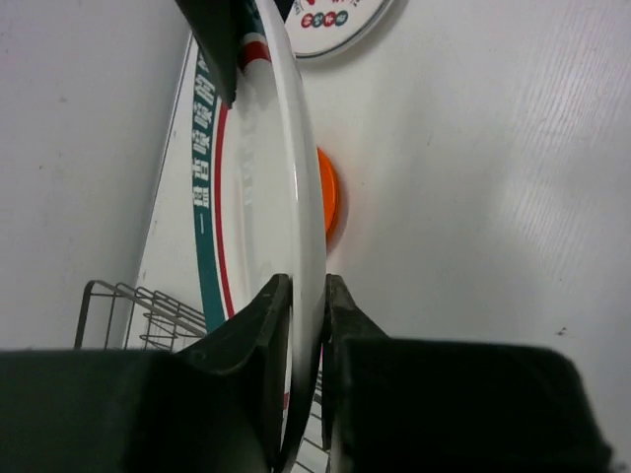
What's the depth to the surface at x=160, y=165?
Options: 48.8 inches | 25.6 inches
25.6 inches
What's the depth to the surface at x=242, y=122?
Options: 13.3 inches | 39.4 inches | 22.9 inches | 7.7 inches
7.7 inches
What's the depth to the surface at x=555, y=228?
Options: 12.4 inches | 23.4 inches
12.4 inches
What's the depth to the surface at x=278, y=362?
Options: 2.0 inches | 4.2 inches | 1.0 inches
4.2 inches
What's the depth to the surface at x=452, y=233?
Options: 26.2 inches | 14.2 inches
14.2 inches
What's the depth to the surface at x=541, y=63?
Options: 13.0 inches | 8.3 inches | 20.3 inches
13.0 inches
What's the as-the-crow-flies distance from the surface at x=541, y=63 to the surface at x=160, y=165?
Options: 22.1 inches | 48.6 inches | 234.4 inches | 106.7 inches
22.1 inches
In the actual world, the surface at x=383, y=378 is how far from the surface at x=242, y=122?
Options: 7.3 inches | 13.6 inches | 2.1 inches | 3.9 inches
7.3 inches
